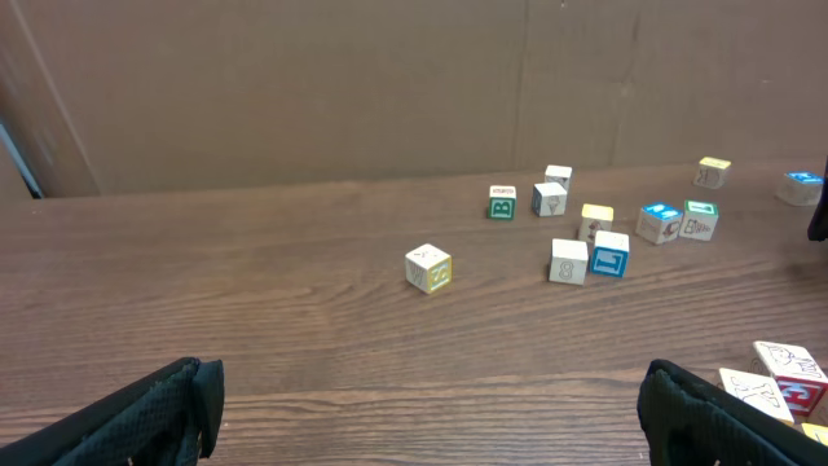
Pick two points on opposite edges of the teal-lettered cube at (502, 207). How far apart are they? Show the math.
True size: about 3.8 cm
Endpoints: (502, 187), (502, 219)
Size in pixels = 219 - 187 = 32 px
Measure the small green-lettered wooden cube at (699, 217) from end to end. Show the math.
True size: about 3.8 cm
Endpoints: (696, 238), (702, 202)
Size in pixels = sqrt((702 - 696)^2 + (238 - 202)^2) = 36 px
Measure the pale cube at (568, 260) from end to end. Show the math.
True size: about 3.9 cm
Endpoints: (566, 283), (571, 240)
Size in pixels = sqrt((571 - 566)^2 + (283 - 240)^2) = 43 px
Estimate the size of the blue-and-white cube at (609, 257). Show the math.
True size: about 4.1 cm
Endpoints: (606, 275), (614, 232)
Size in pixels = sqrt((614 - 606)^2 + (275 - 232)^2) = 44 px
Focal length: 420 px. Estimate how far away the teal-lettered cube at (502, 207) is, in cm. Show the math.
Depth = focal length * true size / size in pixels = 420 * 3.8 / 32 = 49.9 cm
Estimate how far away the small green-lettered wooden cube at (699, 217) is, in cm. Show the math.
Depth = focal length * true size / size in pixels = 420 * 3.8 / 36 = 44.3 cm
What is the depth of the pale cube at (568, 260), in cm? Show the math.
Depth = focal length * true size / size in pixels = 420 * 3.9 / 43 = 38.1 cm
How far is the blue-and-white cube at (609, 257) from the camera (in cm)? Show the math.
Depth = focal length * true size / size in pixels = 420 * 4.1 / 44 = 39.1 cm
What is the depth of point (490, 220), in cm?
49.4
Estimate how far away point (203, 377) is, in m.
0.093
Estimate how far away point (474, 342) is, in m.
0.327
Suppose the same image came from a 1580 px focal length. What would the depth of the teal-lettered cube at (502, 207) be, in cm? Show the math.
Depth = focal length * true size / size in pixels = 1580 * 3.8 / 32 = 187.6 cm
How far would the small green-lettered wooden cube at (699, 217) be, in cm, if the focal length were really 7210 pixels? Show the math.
Depth = focal length * true size / size in pixels = 7210 * 3.8 / 36 = 761.1 cm
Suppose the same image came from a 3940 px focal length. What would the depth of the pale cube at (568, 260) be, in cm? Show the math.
Depth = focal length * true size / size in pixels = 3940 * 3.9 / 43 = 357.3 cm
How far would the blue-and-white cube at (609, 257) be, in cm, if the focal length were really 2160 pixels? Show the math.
Depth = focal length * true size / size in pixels = 2160 * 4.1 / 44 = 201.3 cm
